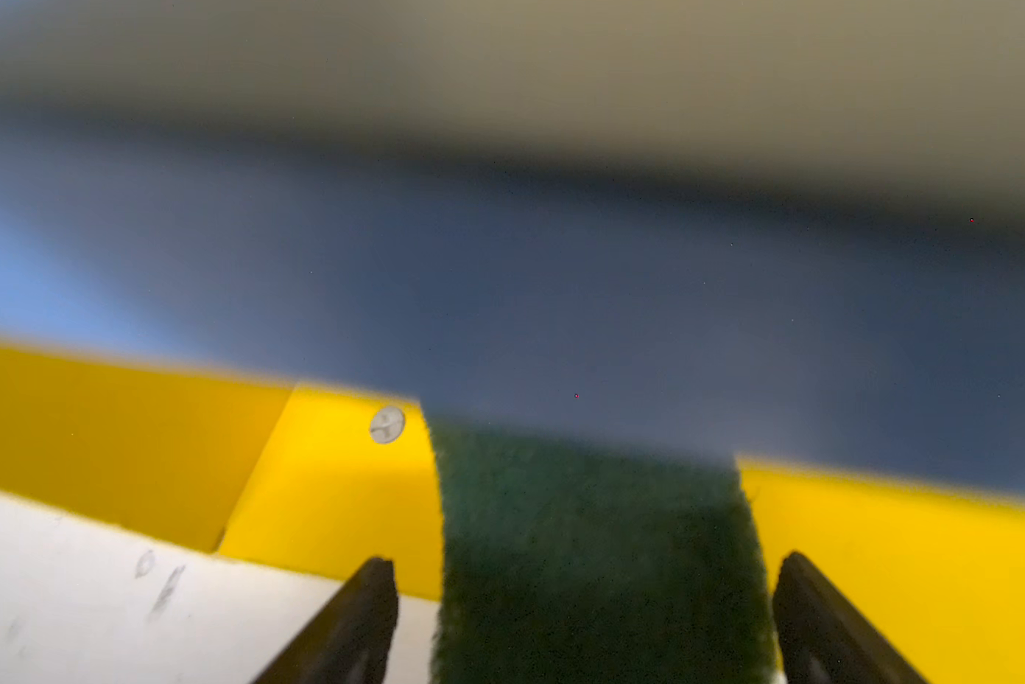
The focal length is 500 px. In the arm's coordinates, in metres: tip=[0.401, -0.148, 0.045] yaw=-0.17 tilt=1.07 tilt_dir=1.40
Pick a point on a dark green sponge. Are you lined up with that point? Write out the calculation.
Dark green sponge: pixel (596, 574)
Spot straight below the gripper: (577, 573)
Error right in the picture ≈ 0.003 m
Error up in the picture ≈ 0.000 m
Picture right, in the arm's axes = (cos(yaw), sin(yaw)) = (cos(-0.17), sin(-0.17)) = (0.986, -0.169)
Picture up, in the arm's axes = (-sin(yaw), cos(yaw)) = (0.169, 0.986)
Move = error right × picture right + error up × picture up = 0.003 × (0.986, -0.169) + 0.000 × (0.169, 0.986) = (0.003, -0.001) m
Target = tip + move = (0.401, -0.148) + (0.003, -0.001) = (0.404, -0.149) m
Length of the move = √(0.003² + (-0.001)²) = 0.003 m
Lined up (within 0.02 m)? 0.003 < 0.02, so yes
